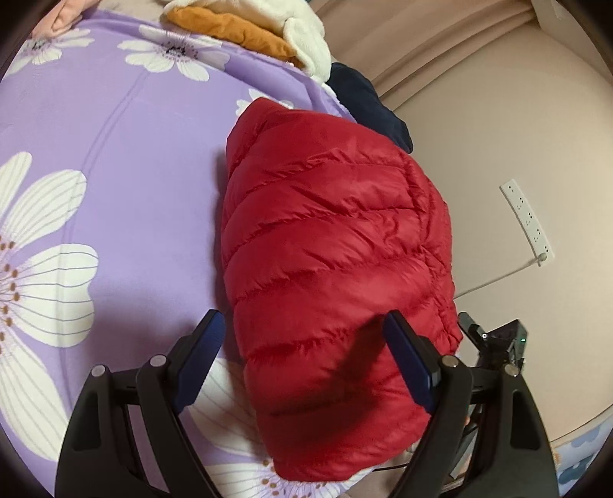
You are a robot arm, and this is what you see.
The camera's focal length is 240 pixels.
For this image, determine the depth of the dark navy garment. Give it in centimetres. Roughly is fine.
56cm
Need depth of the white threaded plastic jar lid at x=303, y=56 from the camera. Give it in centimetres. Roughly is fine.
no white threaded plastic jar lid in view
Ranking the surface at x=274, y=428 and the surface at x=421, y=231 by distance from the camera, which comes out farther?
the surface at x=421, y=231
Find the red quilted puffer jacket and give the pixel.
x=329, y=268
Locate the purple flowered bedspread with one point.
x=145, y=172
